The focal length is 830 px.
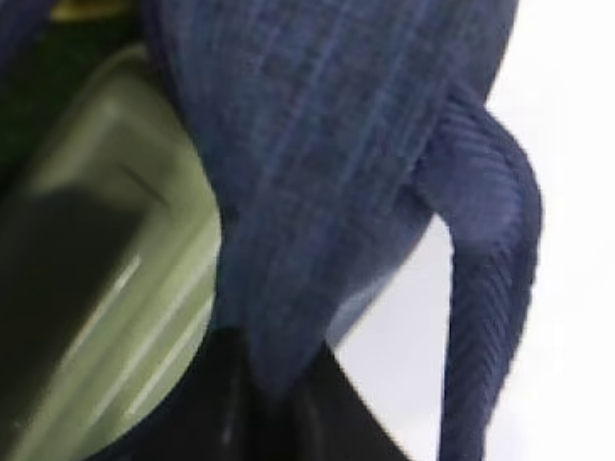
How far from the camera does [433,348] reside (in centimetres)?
38.8

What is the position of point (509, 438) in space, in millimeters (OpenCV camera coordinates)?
(92, 95, 390)

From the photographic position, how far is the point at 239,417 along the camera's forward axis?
9.1 cm

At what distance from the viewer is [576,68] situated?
16.55 inches

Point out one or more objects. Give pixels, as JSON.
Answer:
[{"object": "lunch bag", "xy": [320, 53]}, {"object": "lunch box", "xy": [63, 323]}]

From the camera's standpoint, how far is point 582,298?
0.405 metres

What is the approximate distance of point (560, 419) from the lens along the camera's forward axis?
0.396m

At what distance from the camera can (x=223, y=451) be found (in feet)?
0.275

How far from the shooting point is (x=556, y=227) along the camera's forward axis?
40.8 centimetres

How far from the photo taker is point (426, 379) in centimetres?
38.5

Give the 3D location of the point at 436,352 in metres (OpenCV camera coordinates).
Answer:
(0.060, 0.056, 0.388)
